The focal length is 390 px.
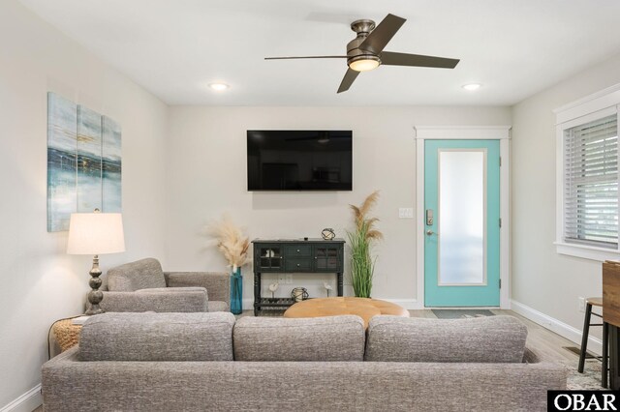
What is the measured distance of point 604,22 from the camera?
2.62m

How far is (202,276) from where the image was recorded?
142 inches

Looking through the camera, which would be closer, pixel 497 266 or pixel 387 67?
pixel 387 67

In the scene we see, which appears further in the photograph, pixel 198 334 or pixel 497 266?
pixel 497 266

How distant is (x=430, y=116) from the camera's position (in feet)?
15.8

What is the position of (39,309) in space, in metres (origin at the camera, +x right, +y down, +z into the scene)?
(-1.74, 0.66, 2.50)

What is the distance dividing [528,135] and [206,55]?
141 inches

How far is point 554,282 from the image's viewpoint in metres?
3.94

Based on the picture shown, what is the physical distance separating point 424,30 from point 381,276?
297cm

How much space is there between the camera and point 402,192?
15.8 ft

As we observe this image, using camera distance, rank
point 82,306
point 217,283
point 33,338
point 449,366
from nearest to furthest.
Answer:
point 449,366 < point 33,338 < point 82,306 < point 217,283

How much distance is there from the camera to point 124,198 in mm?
3648

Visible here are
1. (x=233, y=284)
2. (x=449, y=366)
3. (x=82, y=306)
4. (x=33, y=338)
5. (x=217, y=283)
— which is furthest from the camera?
(x=233, y=284)

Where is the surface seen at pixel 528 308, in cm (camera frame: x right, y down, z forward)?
(249, 116, 443)

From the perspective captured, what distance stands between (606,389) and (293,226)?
3.26 meters

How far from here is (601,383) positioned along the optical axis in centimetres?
274

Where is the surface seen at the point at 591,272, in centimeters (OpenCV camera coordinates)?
(247, 58, 342)

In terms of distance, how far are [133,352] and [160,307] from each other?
1.20 metres

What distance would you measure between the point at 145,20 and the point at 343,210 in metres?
2.98

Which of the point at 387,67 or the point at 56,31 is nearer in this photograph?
the point at 56,31

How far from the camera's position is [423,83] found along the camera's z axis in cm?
388

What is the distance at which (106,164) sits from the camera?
3252 millimetres

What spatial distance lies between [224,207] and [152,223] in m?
0.86
